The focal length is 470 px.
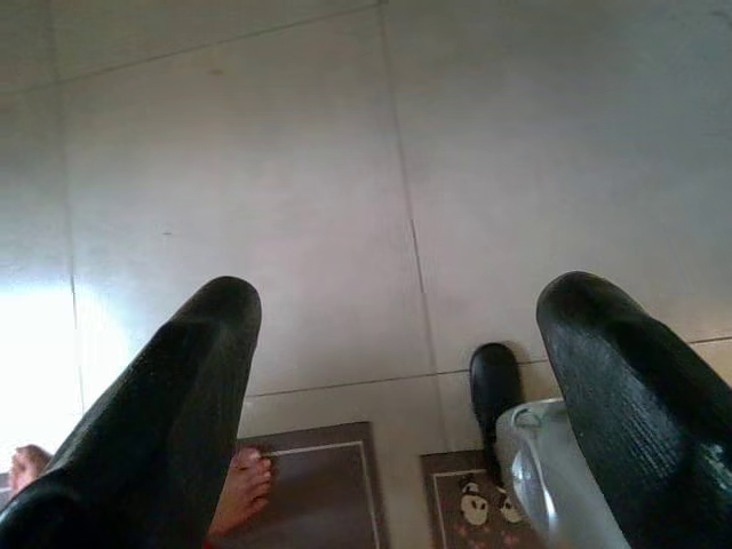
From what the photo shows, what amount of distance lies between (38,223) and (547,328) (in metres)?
0.889

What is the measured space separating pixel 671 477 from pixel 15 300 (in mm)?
929

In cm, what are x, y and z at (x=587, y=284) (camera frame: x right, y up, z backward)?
(4.3, -0.2, -9.2)

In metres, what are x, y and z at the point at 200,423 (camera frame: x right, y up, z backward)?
(-0.025, -0.022, -0.067)

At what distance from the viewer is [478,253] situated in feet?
2.149

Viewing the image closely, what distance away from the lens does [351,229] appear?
26.82 inches

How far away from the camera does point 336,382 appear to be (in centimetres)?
66.9

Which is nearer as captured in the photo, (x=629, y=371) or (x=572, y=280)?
(x=629, y=371)

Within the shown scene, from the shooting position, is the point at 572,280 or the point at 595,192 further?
the point at 595,192

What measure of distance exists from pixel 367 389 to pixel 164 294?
0.343 metres

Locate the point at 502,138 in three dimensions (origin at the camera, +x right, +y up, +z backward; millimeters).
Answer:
(189, 192, -662)

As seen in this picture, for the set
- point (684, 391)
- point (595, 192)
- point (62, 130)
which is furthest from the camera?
point (62, 130)

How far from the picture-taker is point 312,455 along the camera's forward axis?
66.1 cm

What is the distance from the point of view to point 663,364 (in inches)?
2.58

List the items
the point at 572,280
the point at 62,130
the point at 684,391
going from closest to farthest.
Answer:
the point at 684,391, the point at 572,280, the point at 62,130

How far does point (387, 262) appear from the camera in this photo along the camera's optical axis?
671 mm

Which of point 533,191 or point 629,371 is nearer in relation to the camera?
point 629,371

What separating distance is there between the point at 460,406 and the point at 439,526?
166mm

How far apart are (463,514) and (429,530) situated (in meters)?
0.052

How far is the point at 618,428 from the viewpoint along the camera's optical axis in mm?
72

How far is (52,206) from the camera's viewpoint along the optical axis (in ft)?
2.499

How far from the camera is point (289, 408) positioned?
67.5 cm

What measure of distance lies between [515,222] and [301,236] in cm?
30.8
